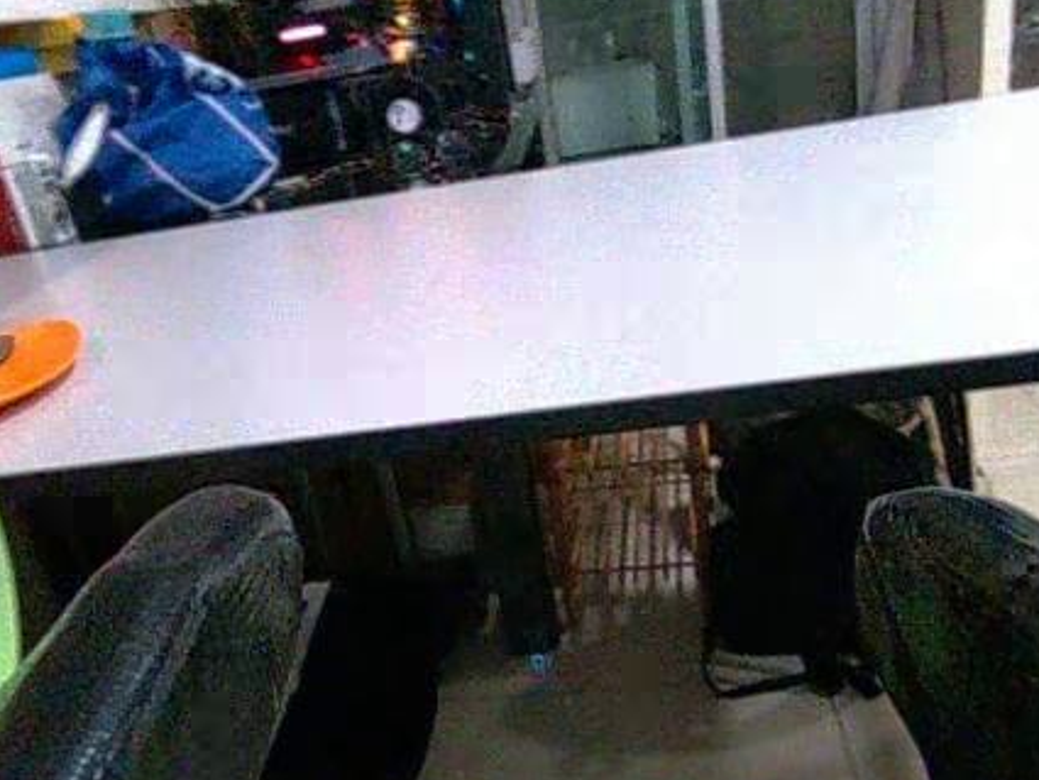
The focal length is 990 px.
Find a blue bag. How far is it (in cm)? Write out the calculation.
Pixel: (169, 140)
Edge pixels: (60, 139), (267, 124)
Size in pixels = sqrt((267 - 60)**2 + (139 - 124)**2) = 208 px
Physical size ~ 25.9 cm
Distance = focal length * physical size / size in pixels = 990 * 25.9 / 208 = 123.3 cm
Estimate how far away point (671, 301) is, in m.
0.593
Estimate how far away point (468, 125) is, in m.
1.458
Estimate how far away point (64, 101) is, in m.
1.344
